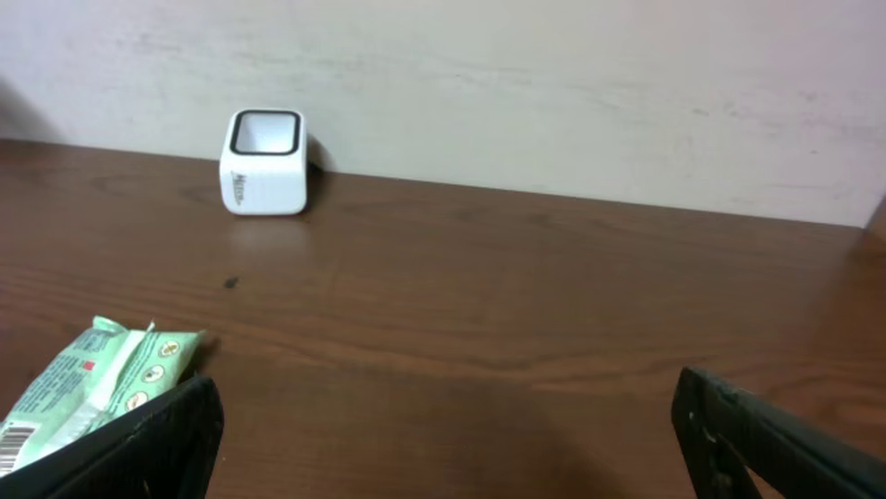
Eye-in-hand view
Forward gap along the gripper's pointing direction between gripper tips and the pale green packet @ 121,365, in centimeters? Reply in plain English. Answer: To be level with the pale green packet @ 121,365, the gripper must still advance 14.1 centimeters.
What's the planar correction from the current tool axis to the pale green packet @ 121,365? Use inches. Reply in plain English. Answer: To line the gripper up with the pale green packet @ 121,365 in its own frame, it should move 7.6 inches to the left and 4.1 inches down.
